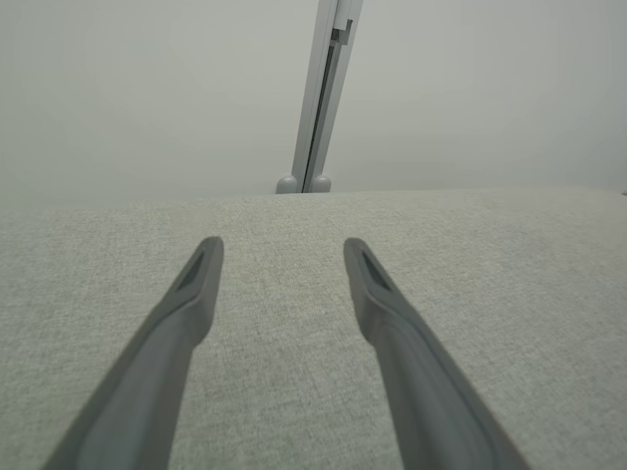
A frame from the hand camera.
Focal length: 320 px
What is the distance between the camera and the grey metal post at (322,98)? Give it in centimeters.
I'd say 54.9 centimeters.
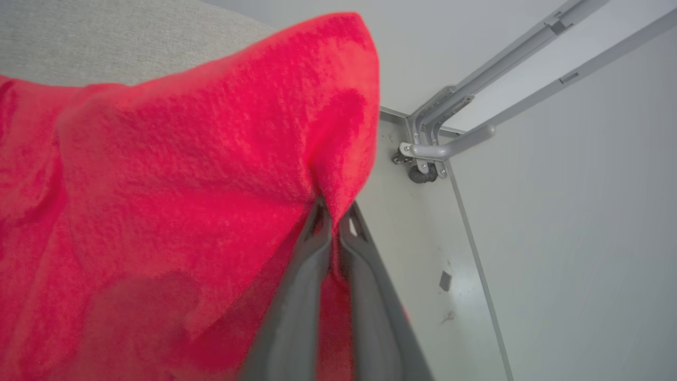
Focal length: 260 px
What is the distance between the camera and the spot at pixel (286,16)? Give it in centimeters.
I'd say 52.8 centimeters.
